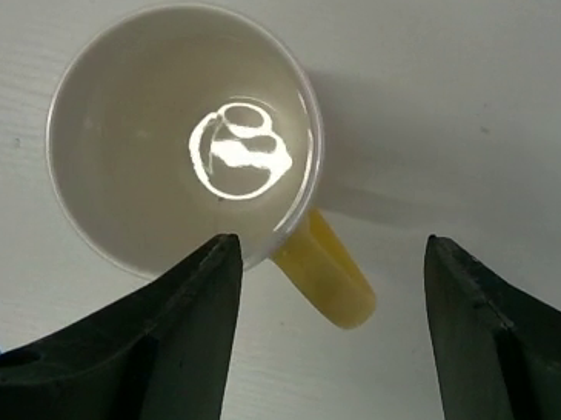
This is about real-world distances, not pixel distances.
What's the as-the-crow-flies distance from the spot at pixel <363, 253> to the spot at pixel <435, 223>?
3.5 centimetres or so.
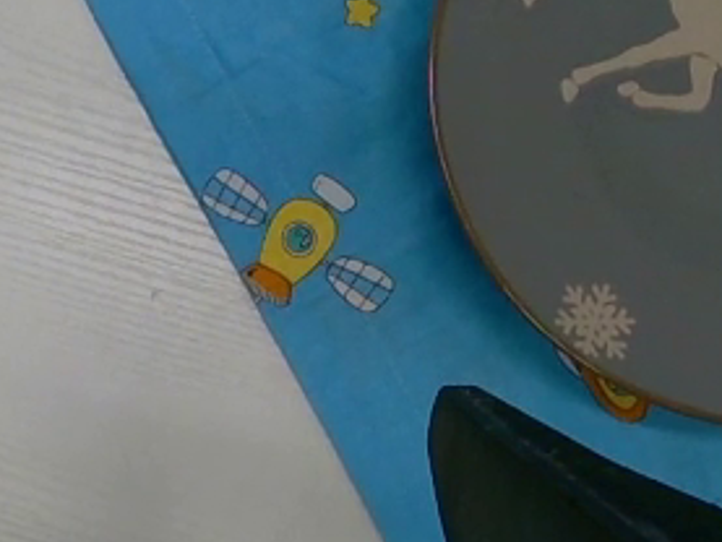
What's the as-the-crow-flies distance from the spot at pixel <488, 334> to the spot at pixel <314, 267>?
6.2 centimetres or so.
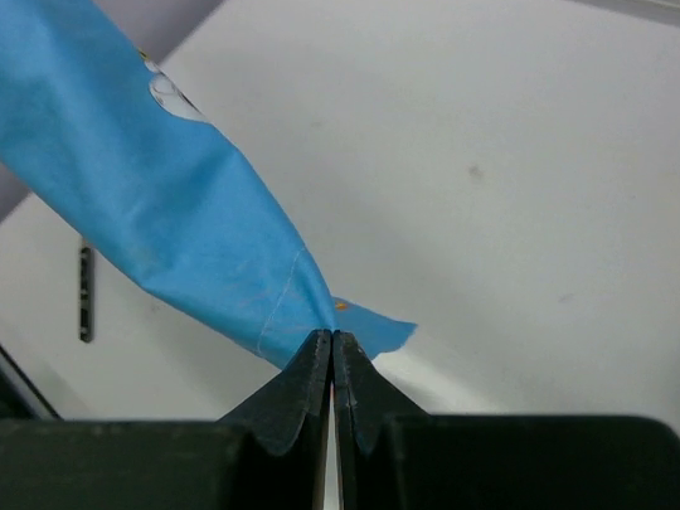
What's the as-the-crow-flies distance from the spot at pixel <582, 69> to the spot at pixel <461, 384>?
35.9 centimetres or so.
